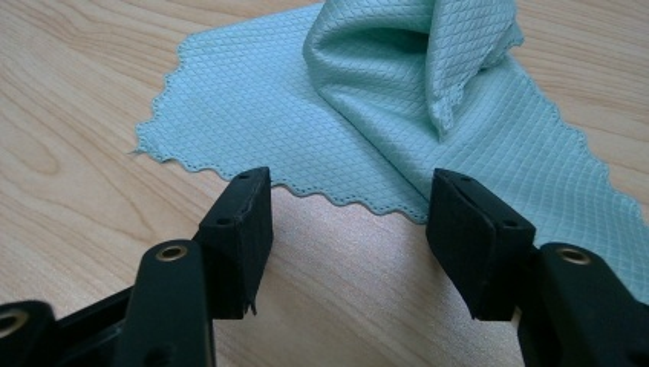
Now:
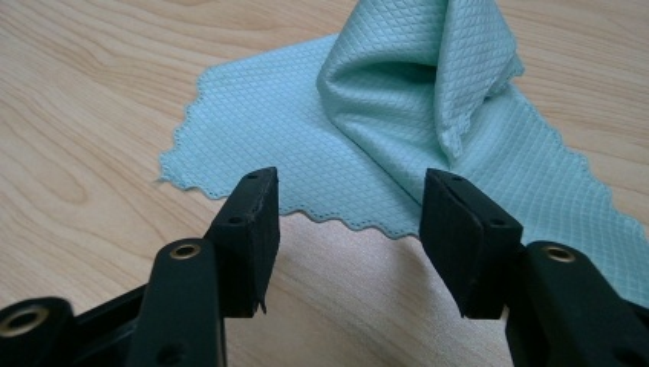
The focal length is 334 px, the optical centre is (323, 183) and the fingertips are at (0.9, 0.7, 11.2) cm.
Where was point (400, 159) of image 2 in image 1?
[387, 132]
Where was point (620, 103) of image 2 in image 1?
[624, 78]
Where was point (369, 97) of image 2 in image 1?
[357, 66]
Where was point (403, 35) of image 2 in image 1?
out of view
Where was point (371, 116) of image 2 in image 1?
[359, 87]
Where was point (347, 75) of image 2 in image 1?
[334, 43]
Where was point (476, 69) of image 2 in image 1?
[471, 36]
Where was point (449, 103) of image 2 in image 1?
[440, 72]
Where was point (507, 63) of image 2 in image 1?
[505, 31]
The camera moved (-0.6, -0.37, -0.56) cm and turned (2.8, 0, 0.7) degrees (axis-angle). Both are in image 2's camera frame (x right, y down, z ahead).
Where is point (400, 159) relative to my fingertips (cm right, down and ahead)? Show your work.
Same point in image 1: (387, 132)
Lens distortion: small
Without the rotation = (387, 132) rotated by (-2.8, 0, -0.7) degrees = (386, 148)
Disparity in x = 386 − 400 = -14 px
Pixels from centre = 386 − 323 = 63 px
Depth = (focal length × move right − pixels from centre × move ahead) / disparity = (334 × (-0.6) − 63 × (-0.56)) / (-14) = (-200.4 − (-35.28)) / (-14) = -165.12 / (-14) = 11.8 cm
Right of the camera = (x − centre x) × depth / focal length = (400 − 323) × 11.8 / 334 = 2.7 cm
Down from the camera = (y − centre y) × depth / focal length = (159 − 183) × 11.8 / 334 = -0.8 cm
Offset = (right, down, depth) − fingertips = (2.7, -0.8, 11.8) − (0.9, 0.7, 11.2) = (1.8, -1.5, 0.6) cm
Between the fingers? maybe
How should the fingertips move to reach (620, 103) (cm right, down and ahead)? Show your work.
Same point in image 1: (624, 78)
Lens distortion: small
Without the rotation = (624, 78) rotated by (-2.8, 0, -0.7) degrees = (619, 92)
Disparity in y = 92 − 103 = -11 px
Pixels from centre = 92 − 183 = -91 px
Depth = (focal length × move down − pixels from centre × move ahead) / disparity = (334 × (-0.37) − (-91) × (-0.56)) / (-11) = (-123.58 − 50.96) / (-11) = -174.54 / (-11) = 15.9 cm
Right of the camera ≈ 14.3 cm
Down from the camera ≈ -3.9 cm
Offset = (right, down, depth) − fingertips = (14.3, -3.9, 15.9) − (0.9, 0.7, 11.2) = (13.4, -4.6, 4.7) cm
Between the fingers? no
